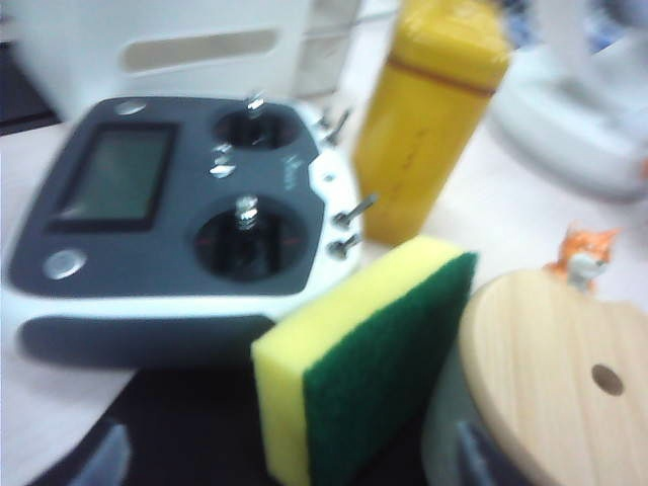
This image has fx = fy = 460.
### Checking: how far is point (89, 187) from my camera right now?
(a) 86.1 cm
(b) 42.3 cm
(c) 20.8 cm
(c) 20.8 cm

### Which has more distance from the camera: point (462, 354) or point (95, 83)?
(a) point (462, 354)
(b) point (95, 83)
(b) point (95, 83)

### Where along the depth axis is point (29, 240), counting from the camera?
(a) 11.8 cm
(b) 18.6 cm
(b) 18.6 cm

### State how much farther from the camera point (400, 242) is than point (115, 135).
(a) 29.5 cm
(b) 14.5 cm
(c) 7.2 cm
(d) 60.0 cm
(c) 7.2 cm

